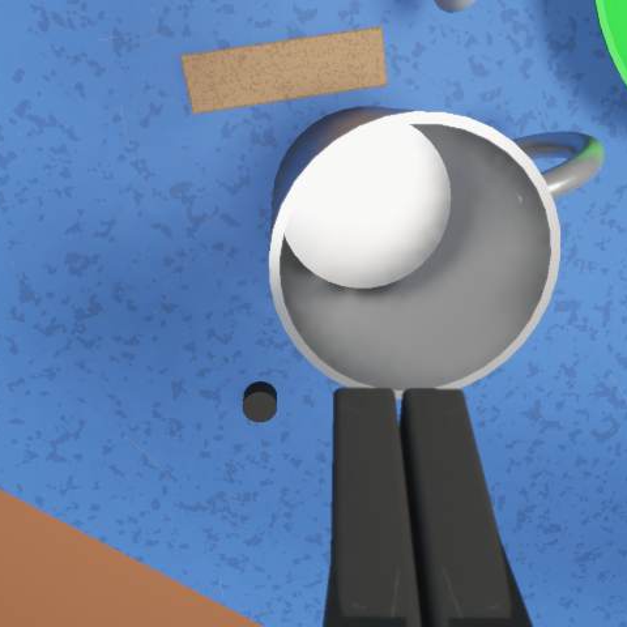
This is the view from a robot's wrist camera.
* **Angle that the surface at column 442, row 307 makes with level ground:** 90 degrees
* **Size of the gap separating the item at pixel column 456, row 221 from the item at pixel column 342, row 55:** 0.7 cm
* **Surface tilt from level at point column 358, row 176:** 0 degrees
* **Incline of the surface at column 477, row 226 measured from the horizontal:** 90 degrees
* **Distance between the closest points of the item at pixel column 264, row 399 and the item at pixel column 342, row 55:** 13.5 cm
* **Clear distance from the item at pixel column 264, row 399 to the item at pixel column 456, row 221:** 6.2 cm
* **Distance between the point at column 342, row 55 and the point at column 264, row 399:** 16.5 cm
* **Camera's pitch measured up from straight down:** 21 degrees
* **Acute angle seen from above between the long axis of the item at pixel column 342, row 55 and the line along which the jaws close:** 8 degrees
